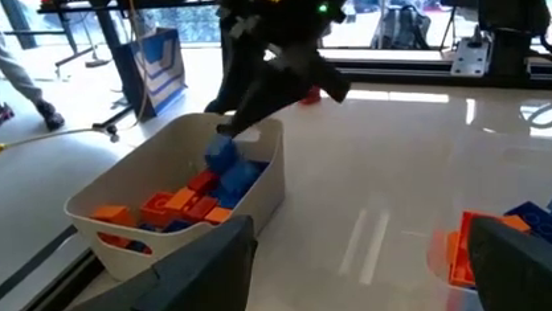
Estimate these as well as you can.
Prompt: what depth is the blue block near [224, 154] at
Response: 0.474 meters or so.

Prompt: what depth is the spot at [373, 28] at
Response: 3.328 meters or so.

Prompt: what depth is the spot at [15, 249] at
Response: 1.938 meters or so.

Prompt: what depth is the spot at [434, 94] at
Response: 0.650 meters or so.

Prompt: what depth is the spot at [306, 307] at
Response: 0.348 meters or so.

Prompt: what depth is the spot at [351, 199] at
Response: 0.461 meters or so.

